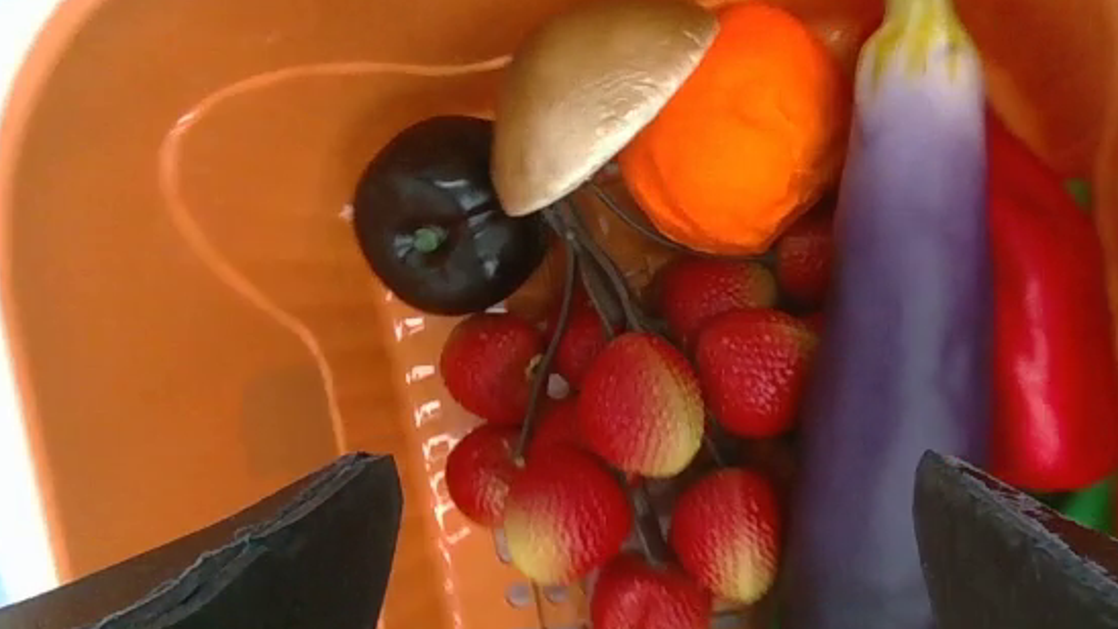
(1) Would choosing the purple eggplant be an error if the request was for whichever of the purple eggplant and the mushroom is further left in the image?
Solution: yes
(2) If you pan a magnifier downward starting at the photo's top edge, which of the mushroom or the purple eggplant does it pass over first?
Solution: the mushroom
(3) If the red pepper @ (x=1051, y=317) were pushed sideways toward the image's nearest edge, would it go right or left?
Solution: right
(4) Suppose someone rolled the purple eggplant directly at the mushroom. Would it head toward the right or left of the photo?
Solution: left
